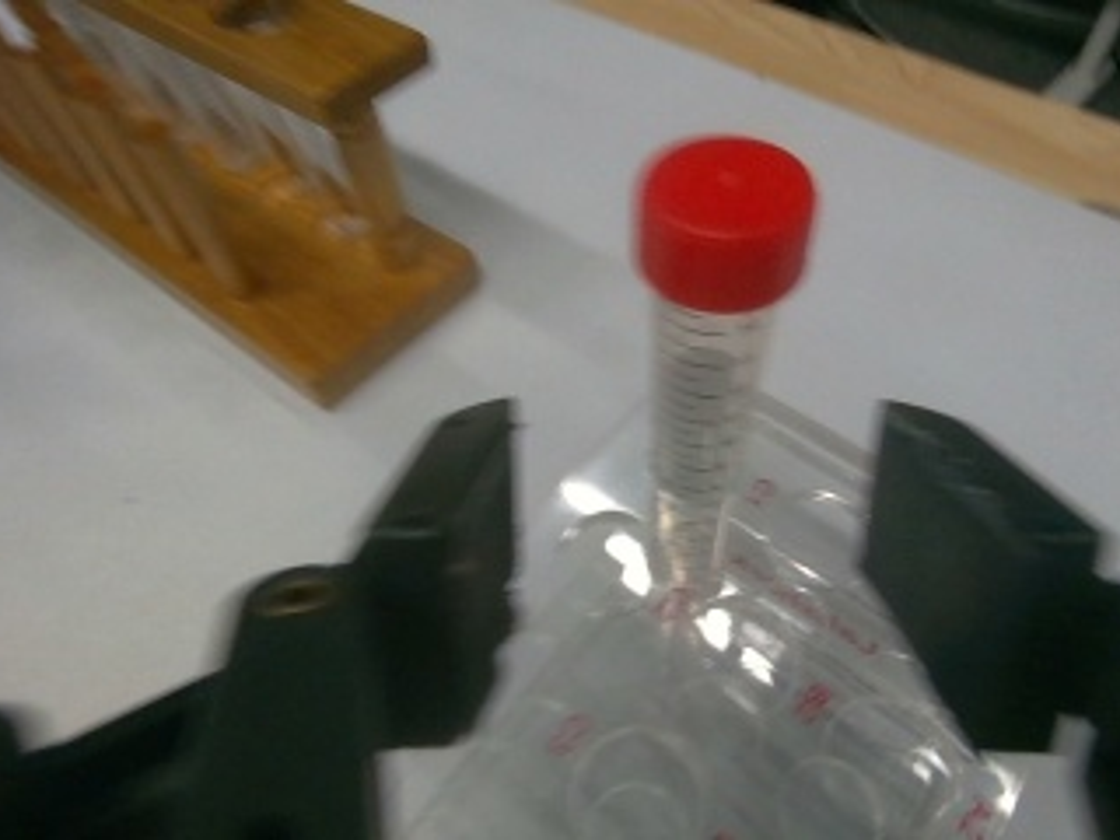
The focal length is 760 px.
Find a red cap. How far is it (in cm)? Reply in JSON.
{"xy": [726, 187], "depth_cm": 8.4}
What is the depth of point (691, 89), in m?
0.324
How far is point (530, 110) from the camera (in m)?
0.317
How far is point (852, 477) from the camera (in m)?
0.208
